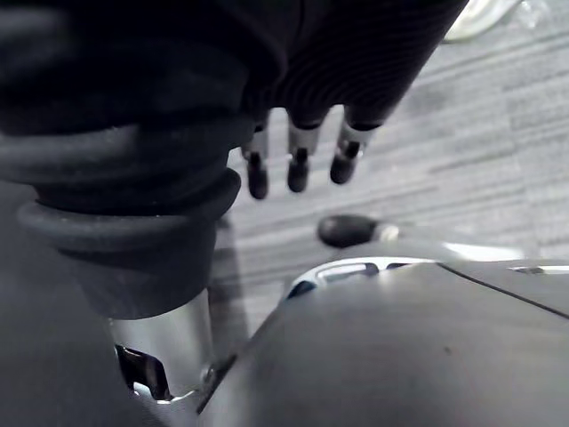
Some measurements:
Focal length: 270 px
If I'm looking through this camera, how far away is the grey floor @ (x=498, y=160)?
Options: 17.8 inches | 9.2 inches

17.8 inches

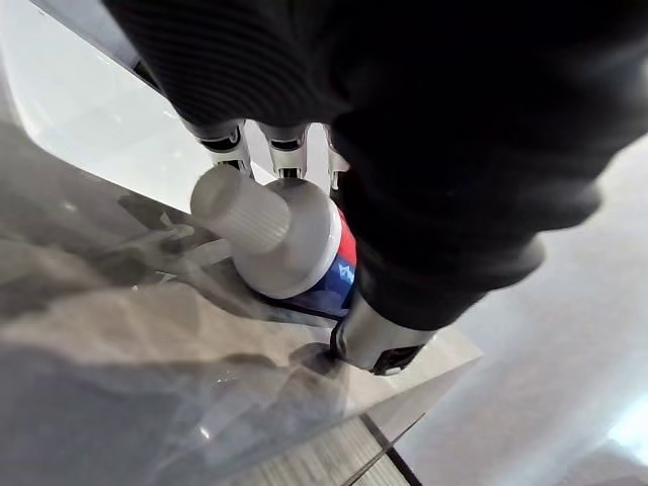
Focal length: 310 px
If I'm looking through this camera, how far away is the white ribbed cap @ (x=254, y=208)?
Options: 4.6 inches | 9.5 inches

4.6 inches

